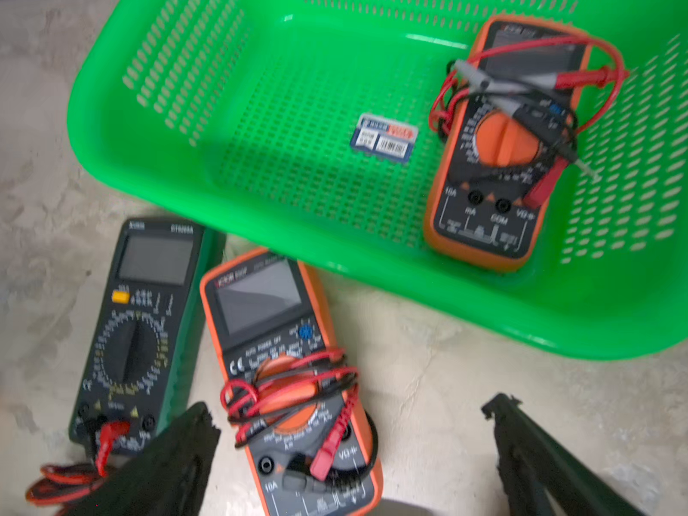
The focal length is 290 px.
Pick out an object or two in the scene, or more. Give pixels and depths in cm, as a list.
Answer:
- orange multimeter (502, 148): 19.5 cm

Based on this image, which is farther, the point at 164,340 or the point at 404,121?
the point at 404,121

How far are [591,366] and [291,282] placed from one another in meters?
0.221

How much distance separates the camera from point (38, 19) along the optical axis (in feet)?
1.247

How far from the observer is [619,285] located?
153 millimetres

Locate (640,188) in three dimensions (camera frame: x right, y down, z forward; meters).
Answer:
(0.170, -0.038, 0.161)

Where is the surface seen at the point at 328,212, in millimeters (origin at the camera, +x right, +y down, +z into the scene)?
(-13, -37, 252)

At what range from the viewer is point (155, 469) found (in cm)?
7.1

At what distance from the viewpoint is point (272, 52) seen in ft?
0.980

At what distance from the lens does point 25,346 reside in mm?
275

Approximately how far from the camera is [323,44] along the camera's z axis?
0.292 metres

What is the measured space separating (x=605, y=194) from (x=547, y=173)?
0.125ft

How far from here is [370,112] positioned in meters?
0.267

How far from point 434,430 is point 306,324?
0.386 feet

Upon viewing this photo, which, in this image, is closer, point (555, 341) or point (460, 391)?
point (555, 341)

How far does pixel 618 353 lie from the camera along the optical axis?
121mm

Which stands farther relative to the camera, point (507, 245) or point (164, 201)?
point (507, 245)

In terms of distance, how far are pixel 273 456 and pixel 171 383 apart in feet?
0.316
